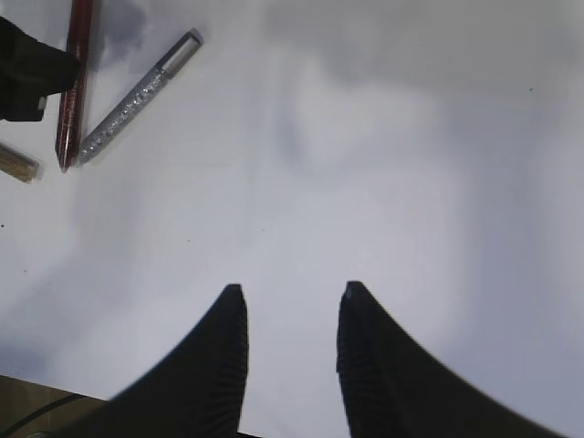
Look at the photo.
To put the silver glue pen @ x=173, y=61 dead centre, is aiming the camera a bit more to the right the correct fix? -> No
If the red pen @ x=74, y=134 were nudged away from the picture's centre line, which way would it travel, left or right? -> Left
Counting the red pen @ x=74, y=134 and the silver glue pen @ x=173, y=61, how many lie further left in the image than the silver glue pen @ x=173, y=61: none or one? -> One
